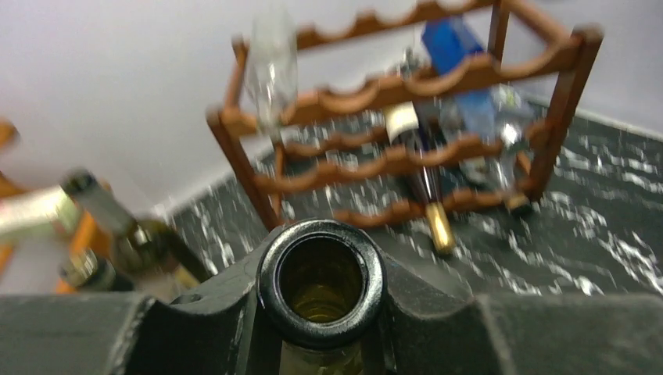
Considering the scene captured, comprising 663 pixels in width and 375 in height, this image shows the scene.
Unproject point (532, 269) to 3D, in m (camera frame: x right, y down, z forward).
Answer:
(0.284, 0.108, 0.460)

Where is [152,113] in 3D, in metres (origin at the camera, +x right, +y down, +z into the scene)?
(-0.317, -0.141, 0.614)

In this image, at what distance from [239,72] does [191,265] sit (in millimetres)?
288

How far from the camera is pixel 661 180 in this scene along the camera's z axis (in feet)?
1.662

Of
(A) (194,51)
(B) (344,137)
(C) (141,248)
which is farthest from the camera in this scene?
(B) (344,137)

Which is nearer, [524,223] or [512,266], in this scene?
[512,266]

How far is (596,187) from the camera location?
523mm

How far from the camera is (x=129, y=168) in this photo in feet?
2.083

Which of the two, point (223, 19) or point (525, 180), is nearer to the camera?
point (525, 180)

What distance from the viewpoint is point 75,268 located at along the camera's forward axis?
25.7 centimetres

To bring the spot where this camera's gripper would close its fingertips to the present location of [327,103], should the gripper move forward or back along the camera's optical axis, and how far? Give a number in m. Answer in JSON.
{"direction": "forward", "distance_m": 0.239}

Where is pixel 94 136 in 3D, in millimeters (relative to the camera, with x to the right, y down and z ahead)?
(-396, -94, 575)

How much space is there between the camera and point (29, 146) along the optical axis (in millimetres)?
526

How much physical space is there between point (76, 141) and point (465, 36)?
663 millimetres

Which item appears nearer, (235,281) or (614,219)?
(235,281)

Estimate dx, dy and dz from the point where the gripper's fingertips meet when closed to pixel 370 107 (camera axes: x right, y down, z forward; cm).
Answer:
(5.4, -11.5, 24.3)

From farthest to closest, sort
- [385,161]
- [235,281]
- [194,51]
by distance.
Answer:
[194,51] > [385,161] > [235,281]

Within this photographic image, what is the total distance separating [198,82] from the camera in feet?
2.098

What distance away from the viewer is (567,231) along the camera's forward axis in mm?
485

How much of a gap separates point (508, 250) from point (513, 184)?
3.78 inches

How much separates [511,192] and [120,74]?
644 mm

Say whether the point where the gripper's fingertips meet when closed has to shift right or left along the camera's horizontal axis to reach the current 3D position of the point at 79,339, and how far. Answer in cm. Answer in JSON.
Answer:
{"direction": "left", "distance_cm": 2.9}

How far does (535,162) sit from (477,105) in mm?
127

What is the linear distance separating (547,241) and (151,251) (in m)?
0.525

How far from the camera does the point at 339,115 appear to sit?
1.311 feet

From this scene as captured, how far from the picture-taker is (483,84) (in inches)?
14.91

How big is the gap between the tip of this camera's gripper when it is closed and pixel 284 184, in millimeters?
338
